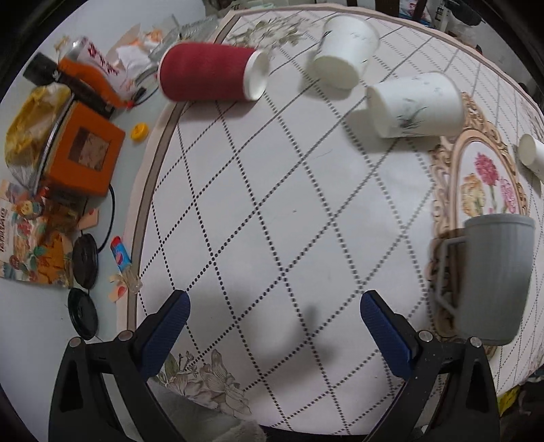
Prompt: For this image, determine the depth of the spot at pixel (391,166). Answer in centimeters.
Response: ~17.0 centimeters

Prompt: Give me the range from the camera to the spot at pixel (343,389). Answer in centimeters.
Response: ~15.0 centimeters

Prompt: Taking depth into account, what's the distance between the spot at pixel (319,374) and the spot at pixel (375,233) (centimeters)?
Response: ~13.9 centimeters

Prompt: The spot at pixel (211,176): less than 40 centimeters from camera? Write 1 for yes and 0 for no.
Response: 1

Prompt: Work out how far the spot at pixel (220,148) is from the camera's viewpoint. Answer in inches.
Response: ~8.1 inches

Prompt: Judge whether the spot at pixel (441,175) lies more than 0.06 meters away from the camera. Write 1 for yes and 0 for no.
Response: 1

